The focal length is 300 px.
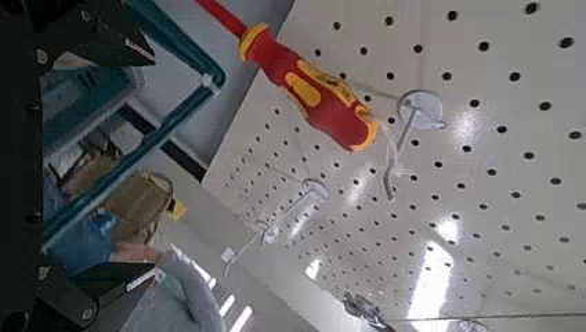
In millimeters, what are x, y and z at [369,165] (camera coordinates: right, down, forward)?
(76, -4, 307)

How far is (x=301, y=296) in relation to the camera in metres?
2.292

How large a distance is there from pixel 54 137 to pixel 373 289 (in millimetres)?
461

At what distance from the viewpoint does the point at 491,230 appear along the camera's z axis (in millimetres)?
282

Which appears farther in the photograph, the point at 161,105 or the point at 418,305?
the point at 161,105

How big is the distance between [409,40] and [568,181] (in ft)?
0.516

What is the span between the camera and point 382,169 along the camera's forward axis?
0.302 m

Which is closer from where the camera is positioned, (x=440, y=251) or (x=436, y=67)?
(x=436, y=67)

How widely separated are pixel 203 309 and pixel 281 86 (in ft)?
4.357

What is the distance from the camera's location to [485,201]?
0.869 feet

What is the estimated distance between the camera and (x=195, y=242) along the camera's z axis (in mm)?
2537

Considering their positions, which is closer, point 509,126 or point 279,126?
point 509,126

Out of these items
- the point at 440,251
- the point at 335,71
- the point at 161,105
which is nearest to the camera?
the point at 335,71

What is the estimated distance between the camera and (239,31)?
18.2cm

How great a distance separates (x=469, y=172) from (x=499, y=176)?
22 mm

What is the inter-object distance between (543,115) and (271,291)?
2.283 meters

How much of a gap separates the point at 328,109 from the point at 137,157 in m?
0.132

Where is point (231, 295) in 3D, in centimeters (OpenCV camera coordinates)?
(-58.4, 116.3, 276.0)

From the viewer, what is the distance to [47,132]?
0.316 m

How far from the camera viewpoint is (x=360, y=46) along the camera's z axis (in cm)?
23.6

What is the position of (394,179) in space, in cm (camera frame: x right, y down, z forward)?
(10.1, 1.0, 30.2)

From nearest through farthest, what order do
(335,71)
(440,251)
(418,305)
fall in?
(335,71), (440,251), (418,305)

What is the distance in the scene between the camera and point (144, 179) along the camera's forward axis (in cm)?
193.3
